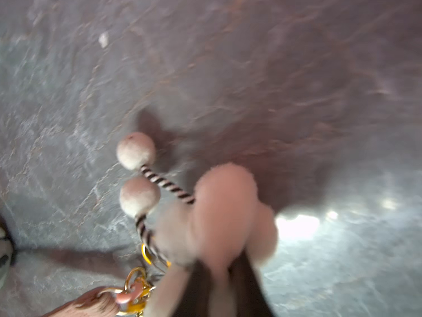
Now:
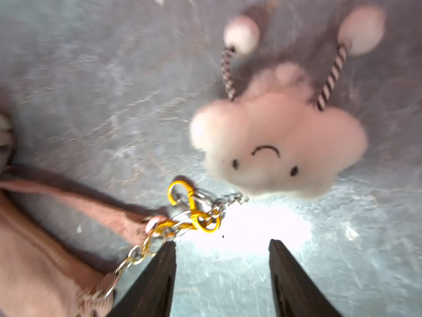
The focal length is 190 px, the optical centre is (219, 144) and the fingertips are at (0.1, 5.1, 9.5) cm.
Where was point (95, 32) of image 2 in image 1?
[49, 100]
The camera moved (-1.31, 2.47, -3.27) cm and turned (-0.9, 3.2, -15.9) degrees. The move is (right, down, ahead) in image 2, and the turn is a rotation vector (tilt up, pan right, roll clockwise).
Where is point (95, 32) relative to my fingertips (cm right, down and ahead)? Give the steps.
Match in image 1: (49, 100)
Lens distortion: small
Corrected for the turn = (49, 100) rotated by (0.9, -3.2, 15.9) degrees = (48, 45)
Disparity in x = 48 − 95 = -47 px
Pixels from centre = 48 − 219 = -171 px
Depth = (focal length × move right − pixels from centre × move ahead) ÷ disparity = (190 × (-1.31) − (-171) × (-3.27)) ÷ (-47) = (-248.9 − 559.17) ÷ (-47) = -808.07 ÷ (-47) = 17.2 cm
Right of the camera ≈ -11.3 cm
Down from the camera ≈ -9.4 cm
Offset = (right, down, depth) − fingertips = (-11.3, -9.4, 17.2) − (0.1, 5.1, 9.5) = (-11.4, -14.5, 7.7) cm
Is that point where the fingertips would close? no
